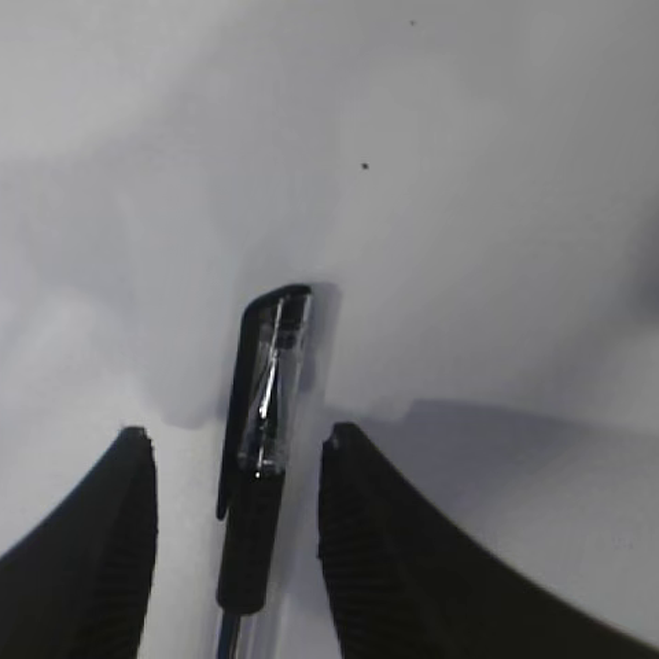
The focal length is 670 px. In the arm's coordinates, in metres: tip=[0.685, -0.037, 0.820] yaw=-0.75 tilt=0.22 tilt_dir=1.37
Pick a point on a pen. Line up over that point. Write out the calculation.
Pen: at (262, 453)
Spot straight below the gripper: (241, 409)
Gap right in the image ≈ 0.004 m
Gap up in the image ≈ -0.009 m
Image right, in the arm's axes = (cos(yaw), sin(yaw)) = (cos(-0.75), sin(-0.75)) = (0.732, -0.682)
Image up, in the arm's axes = (-sin(yaw), cos(yaw)) = (0.682, 0.732)
Move = gap right × image right + gap up × image up = 0.004 × (0.732, -0.682) + (-0.009) × (0.682, 0.732) = (-0.003, -0.009) m
New position = tip + move = (0.685, -0.037) + (-0.003, -0.009) = (0.682, -0.046) m
Distance to move = √((-0.003)² + (-0.009)²) = 0.009 m
Lined up before moving (within 0.02 m)? 0.009 < 0.02, so yes
